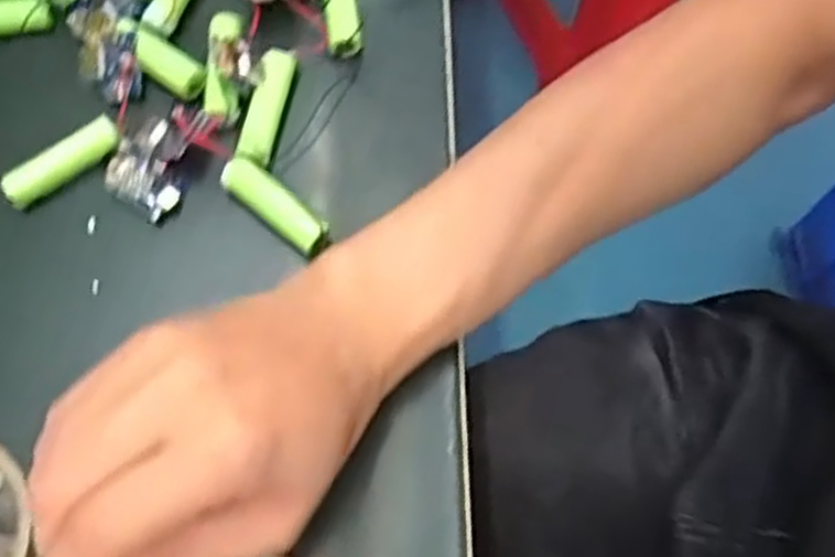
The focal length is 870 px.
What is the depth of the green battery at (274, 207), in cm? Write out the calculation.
Edges: (225, 163), (323, 246)
True span ≈ 5.2 cm
Span in pixels = sqrt((323 - 225)^2 + (246 - 163)^2) = 128 px
Depth = focal length * true span / span in pixels = 870 * 5.2 / 128 = 35.3 cm
